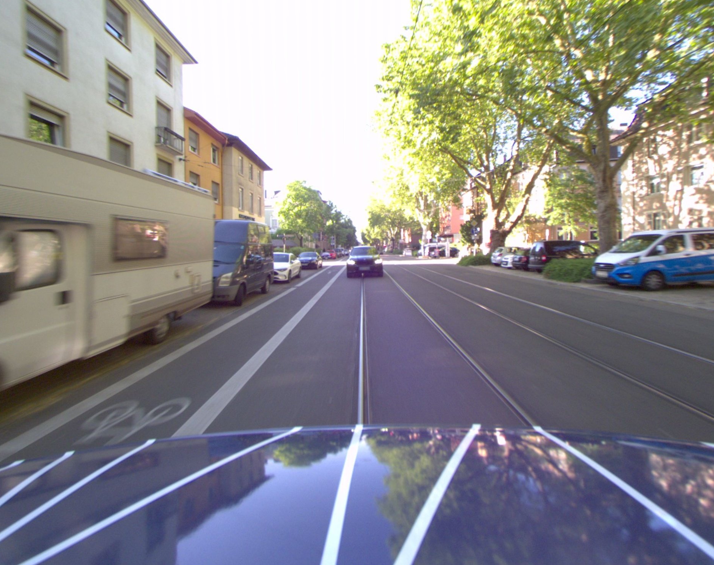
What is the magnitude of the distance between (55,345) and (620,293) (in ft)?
48.6

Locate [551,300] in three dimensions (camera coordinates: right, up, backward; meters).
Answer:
(5.97, -0.50, -10.70)

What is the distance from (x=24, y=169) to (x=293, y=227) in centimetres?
5643

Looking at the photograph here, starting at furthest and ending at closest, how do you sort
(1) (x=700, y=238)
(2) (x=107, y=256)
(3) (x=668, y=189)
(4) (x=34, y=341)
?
(3) (x=668, y=189), (1) (x=700, y=238), (2) (x=107, y=256), (4) (x=34, y=341)

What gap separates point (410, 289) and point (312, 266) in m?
14.2

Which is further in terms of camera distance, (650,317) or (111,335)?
(650,317)

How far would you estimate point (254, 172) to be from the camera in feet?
102

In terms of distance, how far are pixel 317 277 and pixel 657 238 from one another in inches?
619

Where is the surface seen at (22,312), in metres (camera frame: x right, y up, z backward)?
(-3.44, -0.29, -3.64)

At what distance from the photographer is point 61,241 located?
4.07 metres

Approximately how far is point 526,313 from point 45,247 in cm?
910

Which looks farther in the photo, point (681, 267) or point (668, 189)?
point (668, 189)

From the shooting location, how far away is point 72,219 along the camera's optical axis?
398 cm

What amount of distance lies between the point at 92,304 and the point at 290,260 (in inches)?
535

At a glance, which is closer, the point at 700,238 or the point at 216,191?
the point at 700,238

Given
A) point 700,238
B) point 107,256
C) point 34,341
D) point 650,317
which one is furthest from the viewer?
point 700,238

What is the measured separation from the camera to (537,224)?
1736 inches

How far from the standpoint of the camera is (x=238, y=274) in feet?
33.1

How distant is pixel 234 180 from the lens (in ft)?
86.9

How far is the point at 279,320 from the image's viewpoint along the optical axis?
343 inches

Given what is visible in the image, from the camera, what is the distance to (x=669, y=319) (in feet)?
26.3

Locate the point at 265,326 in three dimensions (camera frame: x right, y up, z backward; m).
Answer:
(-2.08, -0.97, -8.06)

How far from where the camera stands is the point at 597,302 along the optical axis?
34.0 feet
